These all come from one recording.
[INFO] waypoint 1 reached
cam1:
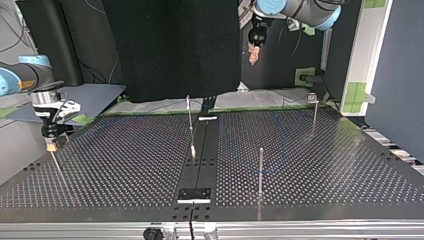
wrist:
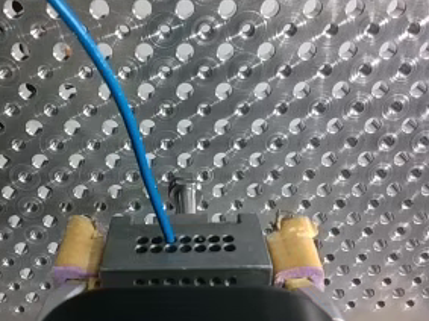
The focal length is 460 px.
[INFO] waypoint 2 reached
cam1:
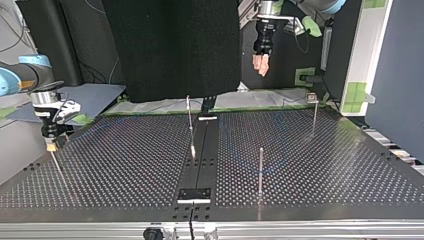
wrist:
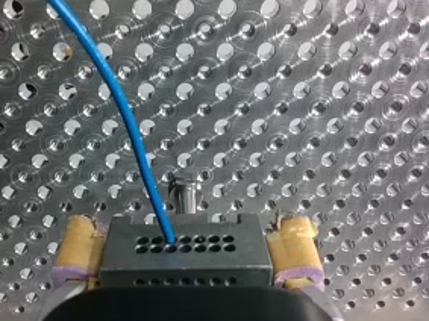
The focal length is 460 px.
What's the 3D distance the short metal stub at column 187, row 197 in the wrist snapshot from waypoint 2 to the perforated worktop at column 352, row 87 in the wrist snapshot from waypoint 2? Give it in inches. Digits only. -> 4.2
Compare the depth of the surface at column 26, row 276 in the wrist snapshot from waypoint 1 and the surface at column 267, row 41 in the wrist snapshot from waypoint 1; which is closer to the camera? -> surface at column 267, row 41 in the wrist snapshot from waypoint 1
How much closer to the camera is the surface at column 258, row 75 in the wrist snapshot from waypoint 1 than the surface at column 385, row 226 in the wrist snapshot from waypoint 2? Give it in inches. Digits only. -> 2.0
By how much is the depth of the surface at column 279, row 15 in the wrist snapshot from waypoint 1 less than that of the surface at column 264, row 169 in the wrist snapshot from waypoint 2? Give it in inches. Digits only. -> 1.5
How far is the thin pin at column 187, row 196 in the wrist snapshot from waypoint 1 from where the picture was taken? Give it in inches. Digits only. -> 10.1
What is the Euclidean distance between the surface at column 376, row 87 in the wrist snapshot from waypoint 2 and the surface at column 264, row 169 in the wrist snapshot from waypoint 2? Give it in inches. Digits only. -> 2.8
